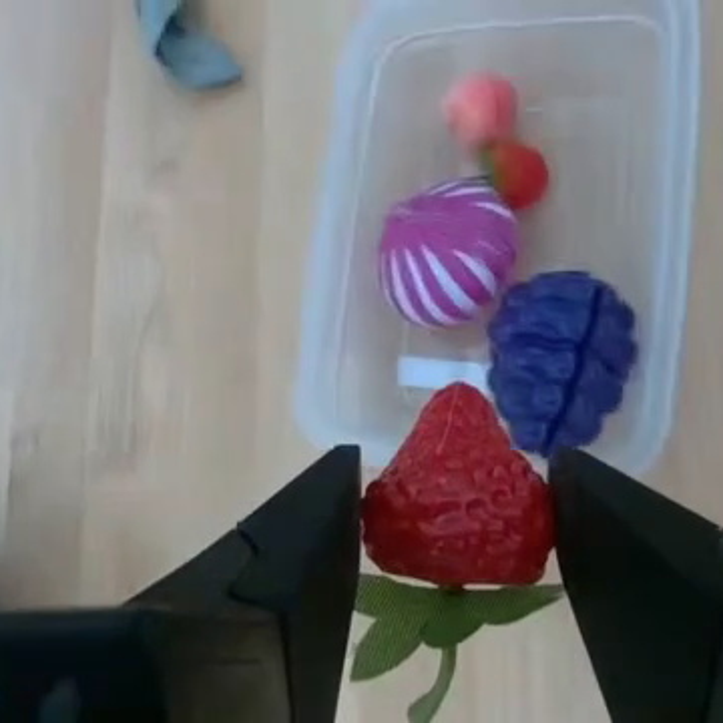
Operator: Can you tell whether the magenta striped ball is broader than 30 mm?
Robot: Yes.
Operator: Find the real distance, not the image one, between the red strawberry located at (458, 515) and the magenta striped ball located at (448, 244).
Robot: That's roughly 138 mm.
